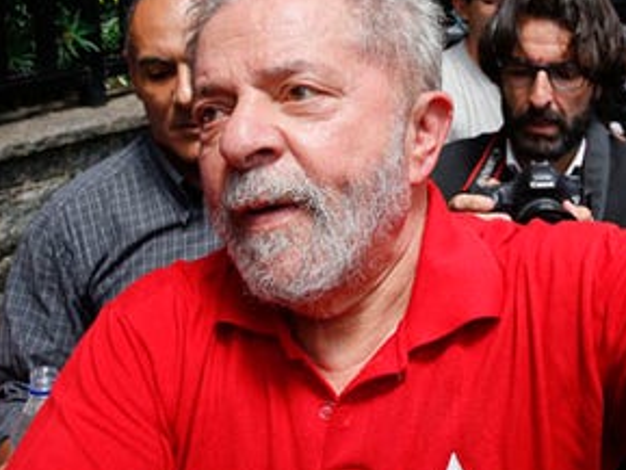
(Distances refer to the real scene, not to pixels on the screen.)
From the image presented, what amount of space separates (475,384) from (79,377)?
22.9 inches

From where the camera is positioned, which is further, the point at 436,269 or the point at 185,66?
the point at 185,66

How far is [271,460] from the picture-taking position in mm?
1474

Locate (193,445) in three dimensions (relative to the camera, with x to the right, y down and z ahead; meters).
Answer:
(-0.17, 0.30, 1.51)

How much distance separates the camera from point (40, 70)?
13.7ft

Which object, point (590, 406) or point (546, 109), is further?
point (546, 109)

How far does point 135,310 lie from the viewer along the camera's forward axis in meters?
1.62

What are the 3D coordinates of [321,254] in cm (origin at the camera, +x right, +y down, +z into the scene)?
(1, 3, 153)

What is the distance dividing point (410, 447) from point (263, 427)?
0.70 feet

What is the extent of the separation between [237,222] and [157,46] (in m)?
1.22

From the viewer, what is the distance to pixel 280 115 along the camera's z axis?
1574 millimetres

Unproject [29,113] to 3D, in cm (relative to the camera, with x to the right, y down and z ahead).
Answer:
(-111, -48, 417)

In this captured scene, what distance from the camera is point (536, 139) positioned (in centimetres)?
276

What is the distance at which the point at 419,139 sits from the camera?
5.66 ft

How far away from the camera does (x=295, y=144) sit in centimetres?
157

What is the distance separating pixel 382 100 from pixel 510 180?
3.75 feet

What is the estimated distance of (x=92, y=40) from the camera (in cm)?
430

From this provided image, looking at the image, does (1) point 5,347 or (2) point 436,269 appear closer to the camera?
(2) point 436,269

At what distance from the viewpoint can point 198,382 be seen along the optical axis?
5.07 feet

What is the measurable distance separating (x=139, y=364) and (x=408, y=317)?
40 centimetres

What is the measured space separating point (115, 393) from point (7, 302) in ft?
3.47
